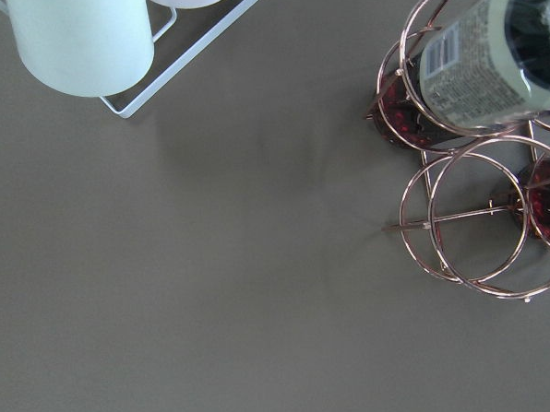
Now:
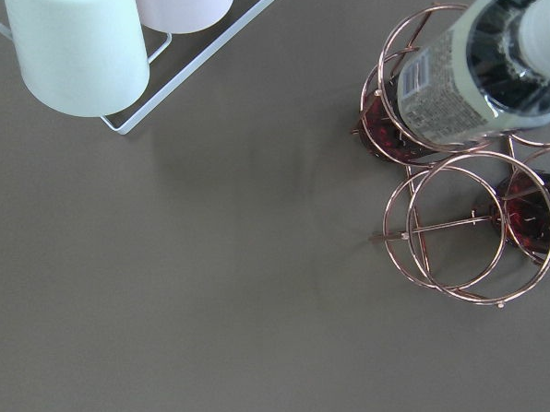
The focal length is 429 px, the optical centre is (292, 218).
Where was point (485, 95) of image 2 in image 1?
[523, 71]
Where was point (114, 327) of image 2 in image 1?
[117, 319]
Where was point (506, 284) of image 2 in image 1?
[526, 277]
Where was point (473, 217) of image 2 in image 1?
[491, 207]
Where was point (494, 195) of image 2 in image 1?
[516, 184]
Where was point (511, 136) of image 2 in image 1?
[535, 122]
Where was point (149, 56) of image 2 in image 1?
[153, 34]
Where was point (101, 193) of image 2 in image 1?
[103, 179]
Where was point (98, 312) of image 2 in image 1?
[99, 303]
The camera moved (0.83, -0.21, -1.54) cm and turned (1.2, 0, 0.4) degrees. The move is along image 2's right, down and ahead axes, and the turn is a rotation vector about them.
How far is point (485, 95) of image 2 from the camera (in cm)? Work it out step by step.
Same point in image 1: (523, 71)
Lens distortion: small
Corrected for the turn = (523, 71) rotated by (-1.2, 0, -0.4) degrees = (520, 79)
Disparity in x = 520 - 485 = 35 px
Pixels from centre = 520 - 292 = 228 px
Depth = (focal length * move right - pixels from centre * move ahead) / disparity = (429 * 0.83 - 228 * (-1.54)) / 35 = (356.07 - (-351.12)) / 35 = 707.19 / 35 = 20.2 cm
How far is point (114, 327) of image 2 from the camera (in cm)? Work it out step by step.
Same point in image 1: (117, 319)
Lens distortion: small
Corrected for the turn = (117, 319) rotated by (-1.2, 0, -0.4) degrees = (117, 330)
Disparity in x = 117 - 114 = 3 px, too small to triangulate
Estimated depth ~ 35.4 cm
